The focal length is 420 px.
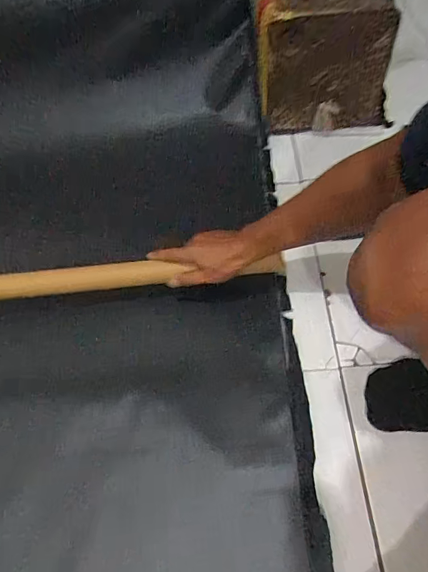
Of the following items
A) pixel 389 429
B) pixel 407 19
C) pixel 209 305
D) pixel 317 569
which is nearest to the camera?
pixel 317 569

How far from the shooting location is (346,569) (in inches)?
19.09

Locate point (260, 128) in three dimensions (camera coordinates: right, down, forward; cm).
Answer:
(9.9, -33.0, 88.9)

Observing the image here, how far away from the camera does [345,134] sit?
2.977ft

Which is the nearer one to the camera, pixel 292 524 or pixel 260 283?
pixel 292 524

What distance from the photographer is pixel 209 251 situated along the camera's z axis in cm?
62.7

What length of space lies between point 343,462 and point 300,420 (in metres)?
0.08

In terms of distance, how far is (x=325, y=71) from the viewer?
800 mm

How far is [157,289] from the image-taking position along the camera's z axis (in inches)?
26.21

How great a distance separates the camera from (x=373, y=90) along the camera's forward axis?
85.0cm

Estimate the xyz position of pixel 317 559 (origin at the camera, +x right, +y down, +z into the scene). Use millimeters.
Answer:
(123, 325, 494)

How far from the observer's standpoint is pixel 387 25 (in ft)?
2.46

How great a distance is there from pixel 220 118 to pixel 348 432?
64.1cm

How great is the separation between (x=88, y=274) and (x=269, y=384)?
327mm

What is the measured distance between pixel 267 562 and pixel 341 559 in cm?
8.8

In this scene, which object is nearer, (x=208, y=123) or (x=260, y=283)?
(x=260, y=283)

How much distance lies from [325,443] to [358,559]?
0.13m

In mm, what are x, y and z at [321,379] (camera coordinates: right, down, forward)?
(157, 137, 611)

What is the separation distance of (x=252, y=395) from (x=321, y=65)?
617mm

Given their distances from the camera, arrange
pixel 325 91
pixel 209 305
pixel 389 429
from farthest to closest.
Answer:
pixel 325 91 → pixel 209 305 → pixel 389 429

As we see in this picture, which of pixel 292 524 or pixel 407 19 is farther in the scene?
pixel 407 19

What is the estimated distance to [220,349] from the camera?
0.65m

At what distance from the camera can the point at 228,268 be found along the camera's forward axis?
619 millimetres
